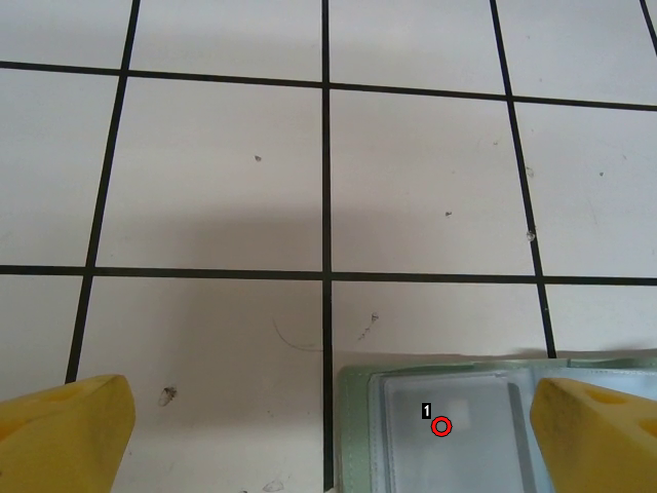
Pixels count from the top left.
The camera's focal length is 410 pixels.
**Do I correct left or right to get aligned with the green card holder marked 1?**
right

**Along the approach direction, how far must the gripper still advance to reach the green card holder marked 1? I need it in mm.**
44 millimeters

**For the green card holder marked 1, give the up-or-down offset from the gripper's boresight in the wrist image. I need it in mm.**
down: 63 millimeters

